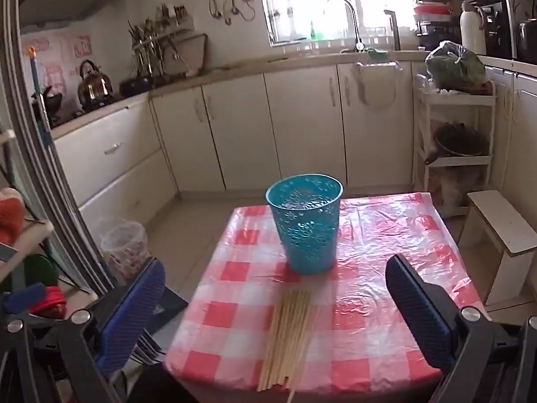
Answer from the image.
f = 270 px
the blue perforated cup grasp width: 0.111 metres.
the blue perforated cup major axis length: 0.189 metres.
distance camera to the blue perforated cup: 0.422 metres.
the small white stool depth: 0.718 metres.
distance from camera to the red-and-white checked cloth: 0.305 metres.
